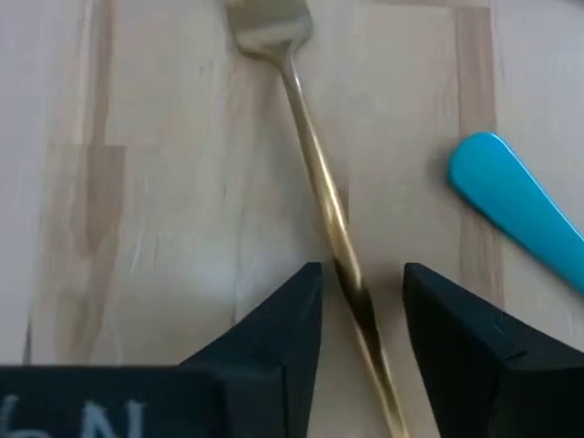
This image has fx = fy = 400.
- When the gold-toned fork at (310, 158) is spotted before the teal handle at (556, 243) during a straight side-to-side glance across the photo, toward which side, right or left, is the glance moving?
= right
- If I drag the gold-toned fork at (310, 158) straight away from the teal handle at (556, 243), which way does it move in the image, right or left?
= left
